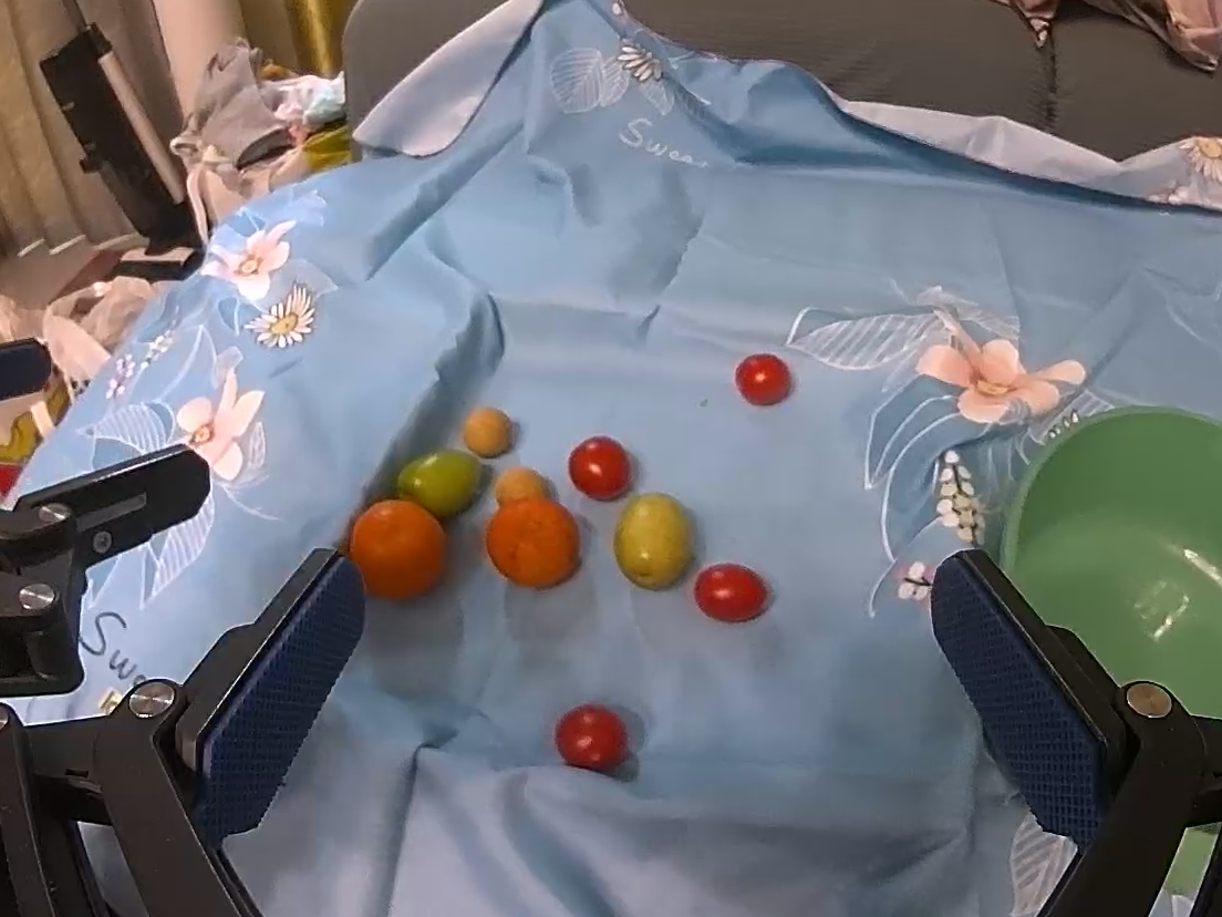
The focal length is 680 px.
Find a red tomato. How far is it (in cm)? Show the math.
Pixel: (729, 594)
Edges: (693, 593), (767, 593)
Size in the image = 767 - 693 = 74 px
True size ≈ 3.2 cm
Depth = focal length * true size / size in the image = 680 * 3.2 / 74 = 29.4 cm
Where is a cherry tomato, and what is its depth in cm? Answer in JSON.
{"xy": [588, 739], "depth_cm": 22.2}
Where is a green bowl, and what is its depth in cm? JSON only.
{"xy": [1160, 534], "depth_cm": 26.3}
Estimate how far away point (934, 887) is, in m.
0.17
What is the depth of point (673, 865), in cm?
18.7
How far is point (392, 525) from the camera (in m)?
0.28
